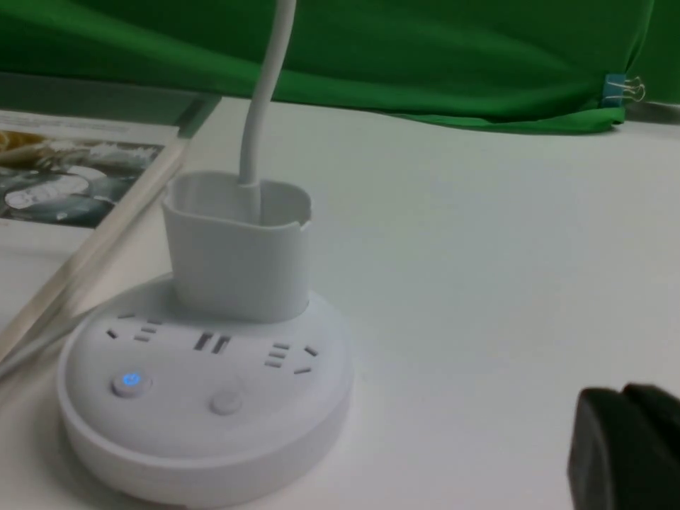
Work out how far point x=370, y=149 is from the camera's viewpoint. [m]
0.555 metres.
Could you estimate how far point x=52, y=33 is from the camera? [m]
Approximately 0.562 metres.
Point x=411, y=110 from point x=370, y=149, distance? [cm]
roughly 9.9 centimetres
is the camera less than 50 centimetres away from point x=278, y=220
Yes
